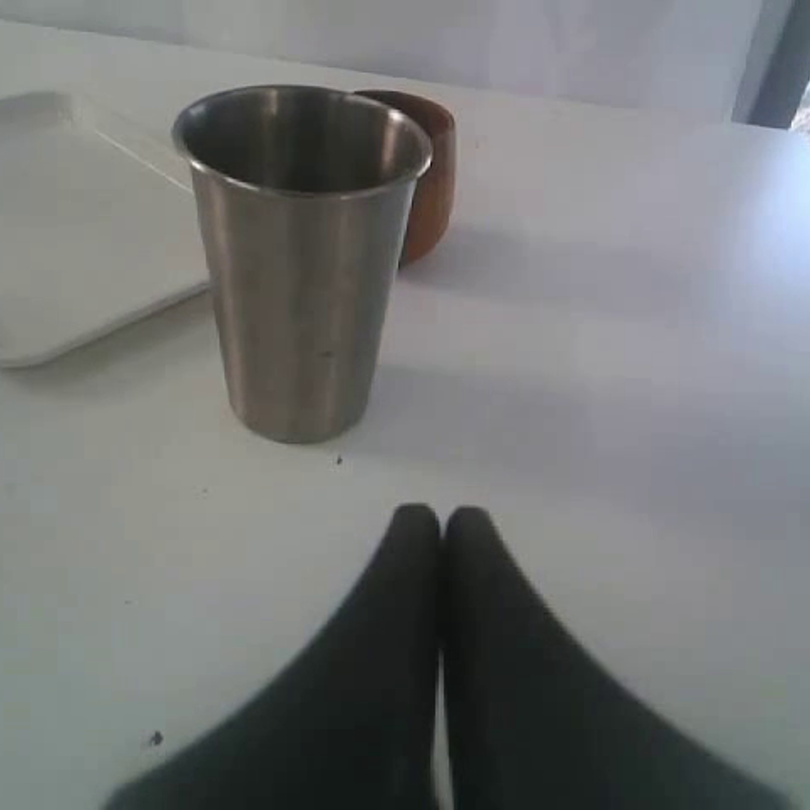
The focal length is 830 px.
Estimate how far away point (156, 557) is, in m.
0.297
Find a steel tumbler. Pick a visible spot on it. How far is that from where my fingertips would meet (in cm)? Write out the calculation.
Where the fingertips would meet: pixel (444, 601), depth ≈ 12.0 cm
Steel tumbler: pixel (306, 253), depth ≈ 26.6 cm
Ahead = object depth - fingertip depth = 26.6 - 12.0 = 14.6 cm
Right of the fingertips ≈ -4.2 cm
Down from the fingertips ≈ -7.0 cm
Total distance = √(ahead² + right² + down²) = √(14.6² + (-4.2)² + (-7.0)²) = 16.7 cm
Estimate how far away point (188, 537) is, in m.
0.305
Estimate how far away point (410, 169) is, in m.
0.302
